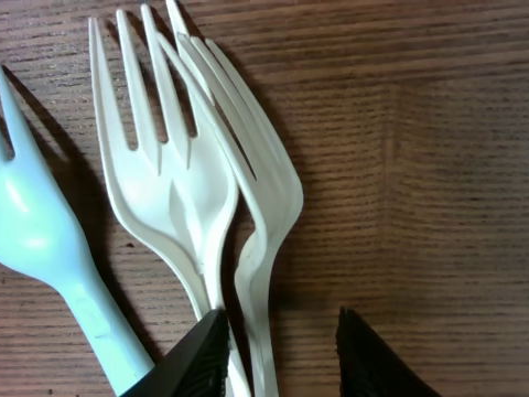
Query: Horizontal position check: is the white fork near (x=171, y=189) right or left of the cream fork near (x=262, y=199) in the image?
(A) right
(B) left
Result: B
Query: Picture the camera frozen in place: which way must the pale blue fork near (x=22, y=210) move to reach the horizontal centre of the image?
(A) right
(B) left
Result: A
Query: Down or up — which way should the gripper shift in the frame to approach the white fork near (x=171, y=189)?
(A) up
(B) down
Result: A
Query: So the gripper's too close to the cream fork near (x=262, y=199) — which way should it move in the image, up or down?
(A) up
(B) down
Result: B
